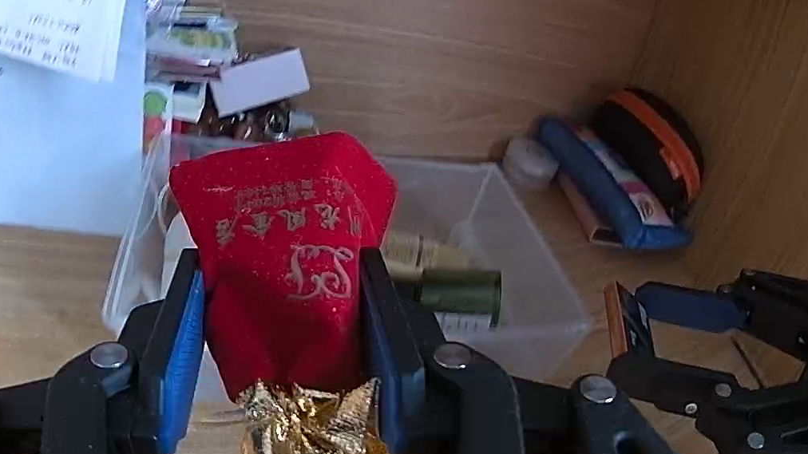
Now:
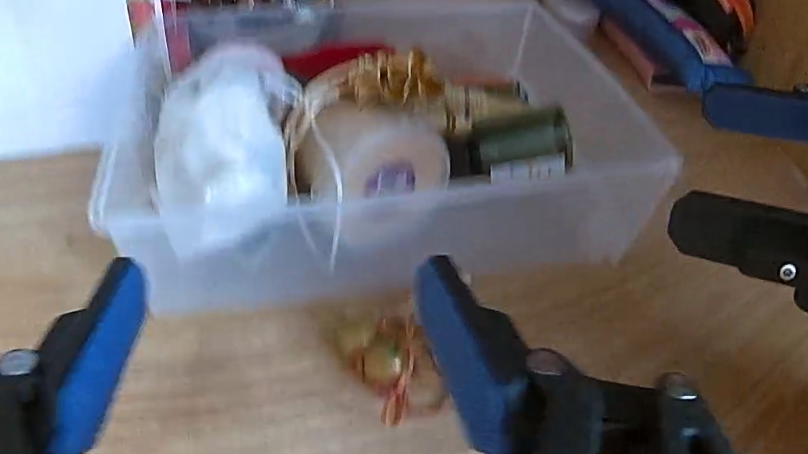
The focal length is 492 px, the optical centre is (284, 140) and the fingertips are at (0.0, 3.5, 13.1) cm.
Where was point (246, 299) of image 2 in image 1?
[217, 392]
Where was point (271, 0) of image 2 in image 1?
[264, 131]
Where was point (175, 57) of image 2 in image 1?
[174, 169]
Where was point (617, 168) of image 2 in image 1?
[534, 329]
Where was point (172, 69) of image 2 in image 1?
[170, 177]
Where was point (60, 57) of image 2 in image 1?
[75, 151]
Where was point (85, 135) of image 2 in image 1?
[85, 224]
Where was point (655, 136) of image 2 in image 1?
[574, 303]
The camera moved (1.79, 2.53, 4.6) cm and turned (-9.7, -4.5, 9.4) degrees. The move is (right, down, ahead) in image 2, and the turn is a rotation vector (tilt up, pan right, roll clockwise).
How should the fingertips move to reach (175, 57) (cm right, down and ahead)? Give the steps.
Same point in image 1: (174, 169)
Lens distortion: too large to triangulate
Depth by eye ≈ 30.0 cm
Right of the camera ≈ -6.8 cm
Down from the camera ≈ -5.2 cm
Offset = (right, down, depth) − fingertips = (-6.8, -5.2, 30.0) − (0.0, 3.5, 13.1) = (-6.8, -8.7, 16.9) cm
Would closing now pinch that exact spot? no
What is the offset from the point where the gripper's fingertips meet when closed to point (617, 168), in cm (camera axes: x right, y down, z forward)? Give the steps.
Same point in image 1: (534, 329)
Lens distortion: too large to triangulate
Depth by eye ≈ 17.4 cm
Right of the camera ≈ 14.2 cm
Down from the camera ≈ 1.2 cm
Offset = (right, down, depth) − fingertips = (14.2, 1.2, 17.4) − (0.0, 3.5, 13.1) = (14.2, -2.3, 4.3) cm
Would closing now pinch that exact spot? no
